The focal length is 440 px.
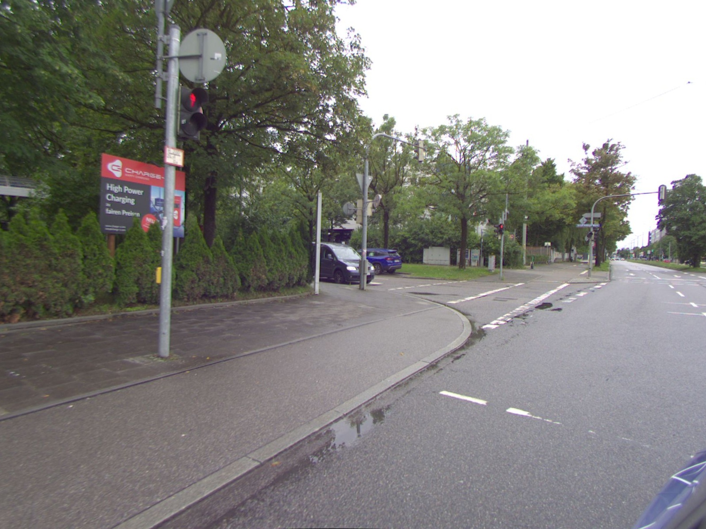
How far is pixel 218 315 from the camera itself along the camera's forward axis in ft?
25.7

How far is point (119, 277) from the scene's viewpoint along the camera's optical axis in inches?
284

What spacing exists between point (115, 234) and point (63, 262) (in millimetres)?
1978

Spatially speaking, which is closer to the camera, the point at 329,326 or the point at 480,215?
the point at 329,326

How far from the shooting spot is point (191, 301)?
27.6 ft

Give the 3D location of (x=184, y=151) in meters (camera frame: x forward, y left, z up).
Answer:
(5.20, 2.04, 1.31)

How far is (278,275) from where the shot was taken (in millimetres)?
10695

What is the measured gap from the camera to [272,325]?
7.25 m

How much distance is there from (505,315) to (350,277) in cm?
949

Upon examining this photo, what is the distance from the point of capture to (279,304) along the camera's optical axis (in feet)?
31.4

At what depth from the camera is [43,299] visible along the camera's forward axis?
6.12 metres

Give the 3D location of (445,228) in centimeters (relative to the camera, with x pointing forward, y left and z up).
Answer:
(4278, -894, 339)

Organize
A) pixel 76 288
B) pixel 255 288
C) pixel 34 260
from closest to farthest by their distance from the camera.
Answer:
pixel 34 260
pixel 76 288
pixel 255 288

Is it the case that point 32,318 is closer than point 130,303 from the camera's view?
Yes

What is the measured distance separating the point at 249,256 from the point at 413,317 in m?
3.87

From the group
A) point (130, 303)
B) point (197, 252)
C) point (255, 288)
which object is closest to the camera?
point (130, 303)

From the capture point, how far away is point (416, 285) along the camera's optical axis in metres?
19.2

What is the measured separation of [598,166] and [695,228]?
1465cm

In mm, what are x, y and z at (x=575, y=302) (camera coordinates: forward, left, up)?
(13848, -6859, -1118)

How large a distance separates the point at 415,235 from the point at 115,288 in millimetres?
37016

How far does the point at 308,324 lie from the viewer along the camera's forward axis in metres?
7.67

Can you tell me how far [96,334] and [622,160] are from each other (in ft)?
178

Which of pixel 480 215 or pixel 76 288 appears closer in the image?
pixel 76 288
